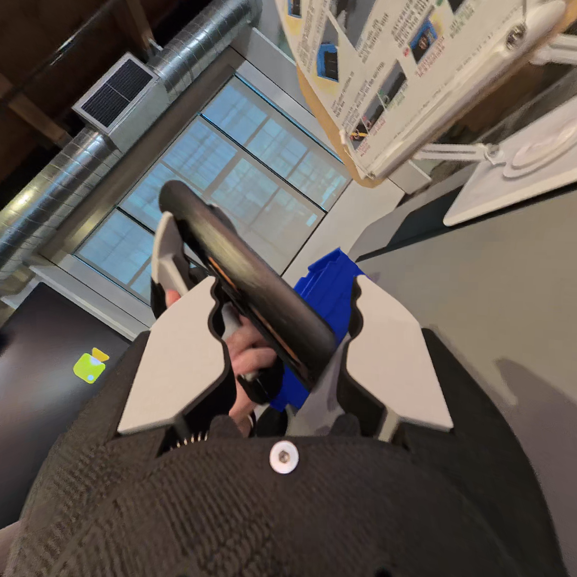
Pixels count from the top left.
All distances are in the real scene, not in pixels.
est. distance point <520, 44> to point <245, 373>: 0.30 m
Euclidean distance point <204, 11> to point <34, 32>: 1.41 m
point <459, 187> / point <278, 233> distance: 2.79 m
